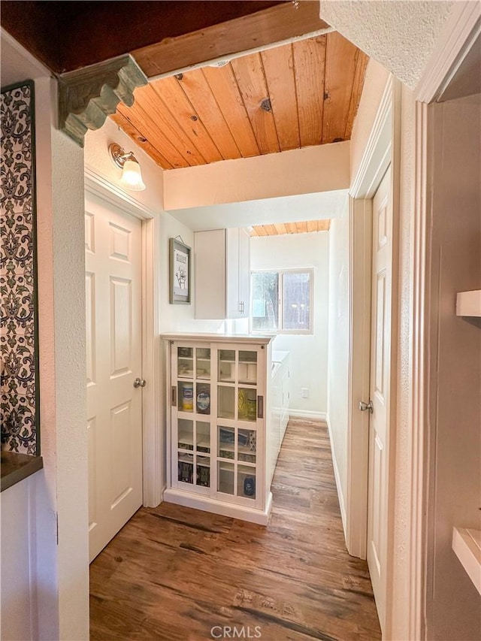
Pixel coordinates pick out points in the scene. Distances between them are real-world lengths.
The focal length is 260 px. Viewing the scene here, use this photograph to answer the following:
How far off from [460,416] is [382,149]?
3.21ft

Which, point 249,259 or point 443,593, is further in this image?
point 249,259

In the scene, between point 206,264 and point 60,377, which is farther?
point 206,264

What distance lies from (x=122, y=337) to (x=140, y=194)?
35.6 inches

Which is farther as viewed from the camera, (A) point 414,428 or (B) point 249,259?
(B) point 249,259

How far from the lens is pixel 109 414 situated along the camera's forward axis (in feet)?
5.12

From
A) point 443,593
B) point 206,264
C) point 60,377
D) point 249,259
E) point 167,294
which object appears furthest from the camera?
point 249,259

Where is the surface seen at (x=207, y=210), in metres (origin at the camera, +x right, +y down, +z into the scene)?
(-0.23, -0.78, 1.86)

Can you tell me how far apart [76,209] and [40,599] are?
1220mm

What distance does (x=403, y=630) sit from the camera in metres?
0.65

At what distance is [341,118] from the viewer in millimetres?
1345

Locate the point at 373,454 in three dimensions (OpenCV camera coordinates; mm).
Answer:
(690, 696, 1358)

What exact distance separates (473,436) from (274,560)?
1.45 meters

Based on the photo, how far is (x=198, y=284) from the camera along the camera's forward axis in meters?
2.36

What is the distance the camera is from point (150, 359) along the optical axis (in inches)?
71.8

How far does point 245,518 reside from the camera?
1.75m

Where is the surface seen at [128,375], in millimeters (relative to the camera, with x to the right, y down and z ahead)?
(-733, 360, 1715)

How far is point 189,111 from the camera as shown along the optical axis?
1314 millimetres

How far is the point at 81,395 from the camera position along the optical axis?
88 cm

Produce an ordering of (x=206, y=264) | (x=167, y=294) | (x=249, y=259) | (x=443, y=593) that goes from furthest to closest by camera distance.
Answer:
(x=249, y=259) → (x=206, y=264) → (x=167, y=294) → (x=443, y=593)

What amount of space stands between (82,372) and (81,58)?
0.96 m

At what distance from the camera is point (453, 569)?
1.81ft

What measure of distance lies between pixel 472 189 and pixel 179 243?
6.16ft
